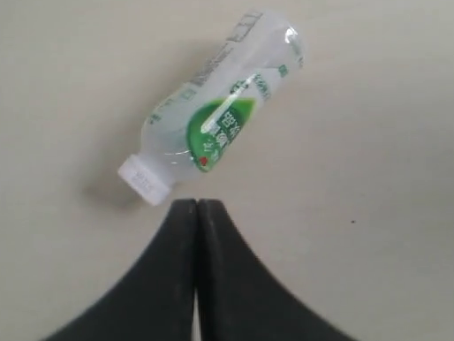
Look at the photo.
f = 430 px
Not the pixel distance, the real one: how far is the bottle near 269,56 from the green-and-white label near 221,125 (centimetres)? Return JSON.

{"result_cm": 6.5}

What is the length of the bottle near 269,56 at its widest or tallest, whichever is longer (centimetres)? Return JSON.

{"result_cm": 17.1}

How wide does the hand have to open to take the bottle near 269,56 (centimetres)? Return JSON.

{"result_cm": 5.5}

